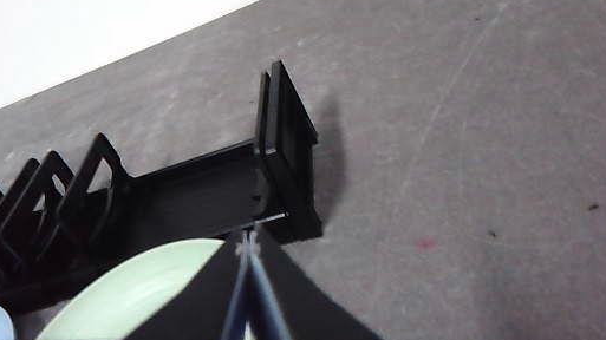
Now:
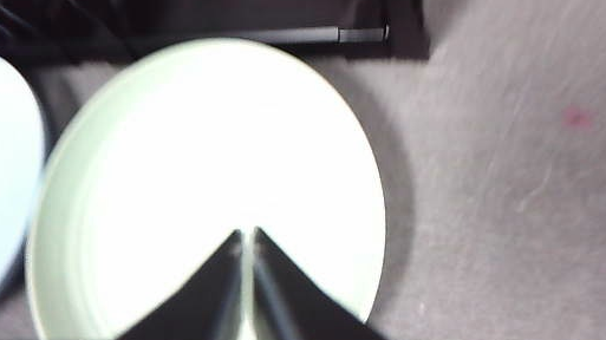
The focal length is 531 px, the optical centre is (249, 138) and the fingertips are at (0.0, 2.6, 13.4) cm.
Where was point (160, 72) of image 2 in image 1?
[127, 269]
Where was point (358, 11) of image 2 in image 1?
[266, 205]
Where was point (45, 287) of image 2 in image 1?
out of view
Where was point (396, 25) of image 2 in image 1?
[292, 210]
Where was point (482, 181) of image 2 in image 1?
[371, 300]
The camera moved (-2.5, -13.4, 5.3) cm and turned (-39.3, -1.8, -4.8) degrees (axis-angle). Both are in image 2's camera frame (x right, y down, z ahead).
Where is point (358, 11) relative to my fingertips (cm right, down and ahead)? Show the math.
Match in image 1: (266, 205)
Lens distortion: small
Corrected for the turn = (266, 205) rotated by (39.3, 1.8, 4.8) degrees = (299, -193)
Shift in y = -193 - 11 = -204 px
Pixels from centre = -193 - 138 = -331 px
Depth = (focal length × move down - pixels from centre × move ahead) / shift = (531 × (-13.4) - (-331) × 5.3) / (-204) = (-7115.4 - (-1754.3)) / (-204) = -5361.1 / (-204) = 26.3 cm
Right of the camera = (x - centre x) × depth / focal length = (358 - 249) × 26.3 / 531 = 5.4 cm
Down from the camera = (y - centre y) × depth / focal length = (11 - 138) × 26.3 / 531 = -6.3 cm
Offset = (right, down, depth) - fingertips = (5.4, -6.3, 26.3) - (0.0, 2.6, 13.4) = (5.4, -8.9, 12.9) cm
Would closing now pinch that exact spot? no
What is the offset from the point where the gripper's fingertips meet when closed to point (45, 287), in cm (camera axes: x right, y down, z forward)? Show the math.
Match in image 1: out of view, so can't triangulate
Depth by eye ≈ 28.4 cm
Right of the camera = (x - centre x) × depth / focal length = (45 - 249) × 28.4 / 531 = -10.9 cm
Down from the camera = (y - centre y) × depth / focal length = (287 - 138) × 28.4 / 531 = 8.0 cm
Offset = (right, down, depth) - fingertips = (-10.9, 8.0, 28.4) - (0.0, 2.6, 13.4) = (-10.9, 5.4, 15.0) cm
Would closing now pinch that exact spot? no
